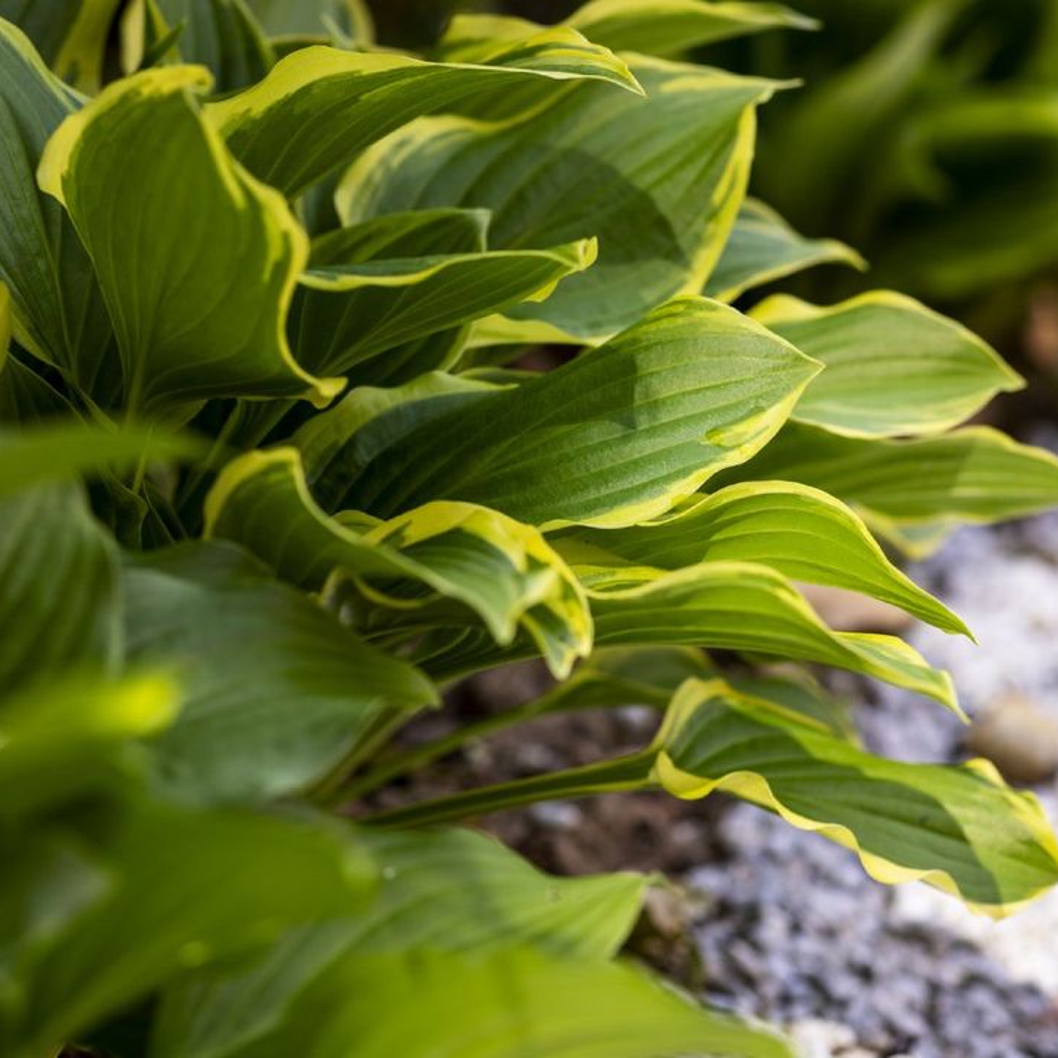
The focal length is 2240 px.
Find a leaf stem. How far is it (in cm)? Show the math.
Pixel: (525, 791)
Endpoints: (363, 822), (653, 764)
Size in pixels = sqrt((653 - 363)**2 + (822 - 764)**2) = 296 px
Real size ~ 8.6 cm
Depth = focal length * real size / size in pixels = 2240 * 8.6 / 296 = 65.1 cm
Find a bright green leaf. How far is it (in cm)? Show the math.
Pixel: (576, 428)
Endpoints: (313, 484), (817, 368)
Size in pixels = sqrt((817 - 313)**2 + (484 - 368)**2) = 517 px
Real size ~ 13.9 cm
Depth = focal length * real size / size in pixels = 2240 * 13.9 / 517 = 60.2 cm
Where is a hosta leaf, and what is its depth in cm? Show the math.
Pixel: (710, 625)
Endpoints: (423, 641), (947, 675)
Size in pixels = sqrt((947 - 423)**2 + (675 - 641)**2) = 525 px
Real size ~ 13.5 cm
Depth = focal length * real size / size in pixels = 2240 * 13.5 / 525 = 57.6 cm
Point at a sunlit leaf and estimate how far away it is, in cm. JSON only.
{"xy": [863, 798], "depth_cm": 61.3}
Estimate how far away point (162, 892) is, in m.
0.452
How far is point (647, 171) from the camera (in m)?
0.666
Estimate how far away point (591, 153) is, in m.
0.667
